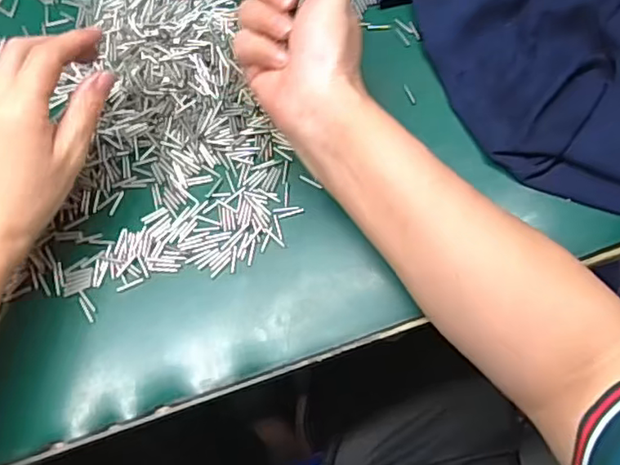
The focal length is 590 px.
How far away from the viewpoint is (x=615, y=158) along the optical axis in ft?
1.183

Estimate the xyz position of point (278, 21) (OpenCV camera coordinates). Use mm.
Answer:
(-18, -123, 332)

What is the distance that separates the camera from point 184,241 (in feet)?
1.293

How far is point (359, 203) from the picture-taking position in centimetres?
32.9

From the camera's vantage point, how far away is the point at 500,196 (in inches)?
15.04

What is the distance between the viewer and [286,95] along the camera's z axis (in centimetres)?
32.5

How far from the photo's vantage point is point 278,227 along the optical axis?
1.280ft

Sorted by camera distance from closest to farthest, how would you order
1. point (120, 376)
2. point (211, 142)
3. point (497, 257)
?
point (497, 257), point (120, 376), point (211, 142)

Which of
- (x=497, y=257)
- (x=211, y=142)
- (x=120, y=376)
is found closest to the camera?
(x=497, y=257)

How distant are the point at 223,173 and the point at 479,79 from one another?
189 mm

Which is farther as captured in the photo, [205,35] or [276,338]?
[205,35]

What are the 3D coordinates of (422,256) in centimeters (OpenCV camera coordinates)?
(6.1, 1.2, 32.0)

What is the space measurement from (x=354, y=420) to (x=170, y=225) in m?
0.432

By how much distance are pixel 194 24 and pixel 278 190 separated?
15.1cm

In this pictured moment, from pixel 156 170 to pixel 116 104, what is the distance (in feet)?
0.211

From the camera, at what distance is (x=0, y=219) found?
328 millimetres

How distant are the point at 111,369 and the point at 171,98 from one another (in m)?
0.181

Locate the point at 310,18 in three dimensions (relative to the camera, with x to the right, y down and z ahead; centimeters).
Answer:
(0.0, -12.1, 32.1)

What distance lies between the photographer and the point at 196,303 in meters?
0.382

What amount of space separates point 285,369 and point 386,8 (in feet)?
0.881

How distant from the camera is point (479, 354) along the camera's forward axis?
326 mm

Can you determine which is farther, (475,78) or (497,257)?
(475,78)
